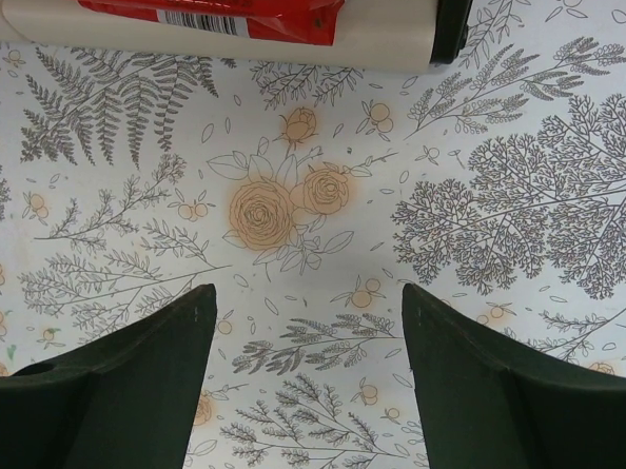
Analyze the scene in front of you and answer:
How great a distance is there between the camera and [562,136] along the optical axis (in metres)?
0.214

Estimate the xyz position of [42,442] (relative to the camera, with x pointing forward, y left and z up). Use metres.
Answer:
(0.057, 0.038, -0.029)

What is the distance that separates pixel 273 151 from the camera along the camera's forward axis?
9.43 inches

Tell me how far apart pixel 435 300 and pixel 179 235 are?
0.181 meters

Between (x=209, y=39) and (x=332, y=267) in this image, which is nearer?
(x=209, y=39)

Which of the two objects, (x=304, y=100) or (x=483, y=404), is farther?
(x=304, y=100)

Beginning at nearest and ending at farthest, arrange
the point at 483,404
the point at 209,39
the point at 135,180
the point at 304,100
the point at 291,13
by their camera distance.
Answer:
the point at 483,404 → the point at 291,13 → the point at 209,39 → the point at 304,100 → the point at 135,180

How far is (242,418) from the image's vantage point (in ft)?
0.892

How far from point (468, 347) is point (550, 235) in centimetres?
16.6

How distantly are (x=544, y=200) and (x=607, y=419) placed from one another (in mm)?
198

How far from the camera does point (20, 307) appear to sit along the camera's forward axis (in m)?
0.286

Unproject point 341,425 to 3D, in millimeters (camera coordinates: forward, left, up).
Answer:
(261, -18, -122)

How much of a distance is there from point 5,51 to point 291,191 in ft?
0.656

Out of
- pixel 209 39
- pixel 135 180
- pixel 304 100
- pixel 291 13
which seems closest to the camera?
pixel 291 13

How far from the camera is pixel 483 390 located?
7.9 cm

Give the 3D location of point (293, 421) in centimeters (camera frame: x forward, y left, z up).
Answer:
(26.6, 1.3, -12.1)

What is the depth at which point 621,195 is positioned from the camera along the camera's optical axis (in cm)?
21.4

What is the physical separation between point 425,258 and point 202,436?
192 mm

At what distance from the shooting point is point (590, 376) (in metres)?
0.071

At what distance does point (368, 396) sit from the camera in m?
0.255

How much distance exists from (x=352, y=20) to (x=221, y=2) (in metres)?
0.070

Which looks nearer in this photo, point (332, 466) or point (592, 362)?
point (592, 362)

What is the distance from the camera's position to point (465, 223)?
229 millimetres
